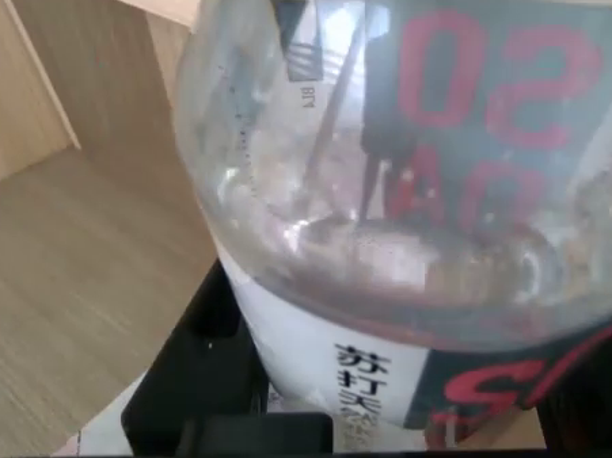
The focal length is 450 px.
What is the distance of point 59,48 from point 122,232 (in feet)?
0.774

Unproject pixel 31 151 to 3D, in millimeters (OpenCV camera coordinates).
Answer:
(-321, -92, 549)

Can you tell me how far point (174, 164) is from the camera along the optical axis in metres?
0.541

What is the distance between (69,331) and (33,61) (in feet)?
1.034

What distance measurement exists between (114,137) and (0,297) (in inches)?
9.60

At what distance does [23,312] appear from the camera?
0.404 m

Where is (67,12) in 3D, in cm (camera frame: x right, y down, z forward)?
(-26.5, -24.2, 51.3)

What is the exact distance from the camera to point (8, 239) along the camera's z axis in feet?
1.517

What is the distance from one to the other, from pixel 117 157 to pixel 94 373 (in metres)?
0.280

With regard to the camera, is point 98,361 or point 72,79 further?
point 72,79

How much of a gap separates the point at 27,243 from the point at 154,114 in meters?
0.234

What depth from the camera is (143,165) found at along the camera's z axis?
542 mm

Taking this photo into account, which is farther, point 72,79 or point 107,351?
point 72,79

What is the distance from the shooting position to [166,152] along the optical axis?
55.8cm

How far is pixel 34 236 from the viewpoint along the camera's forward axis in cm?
46.5

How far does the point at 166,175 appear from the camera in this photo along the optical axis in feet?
1.733

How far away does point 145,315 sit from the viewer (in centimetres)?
40.1

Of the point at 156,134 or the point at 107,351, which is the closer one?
the point at 107,351

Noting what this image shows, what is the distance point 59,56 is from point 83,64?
0.090 feet

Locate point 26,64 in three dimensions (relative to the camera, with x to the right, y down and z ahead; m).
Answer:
(-0.305, -0.181, 0.510)

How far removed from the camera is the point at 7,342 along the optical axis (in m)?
0.384
